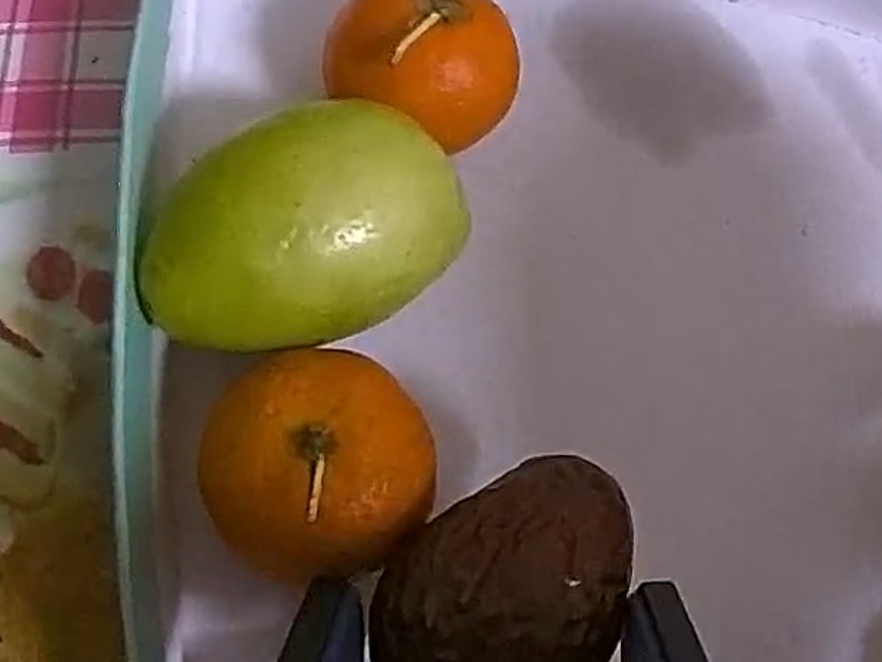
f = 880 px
Input: Camera directions only: what left/right, up/down and forward/back move takes the green fruit at (328, 213) to the dark brown wrinkled fruit at (495, 625)? (Unit: inches)
Output: Right by 0.9 in, down by 2.2 in, back by 0.7 in.
Input: Hey, quick question: would the green fruit at (328, 213) be too wide for the gripper if the fingers open to 0.73 in? (yes/no)
Output: Yes.
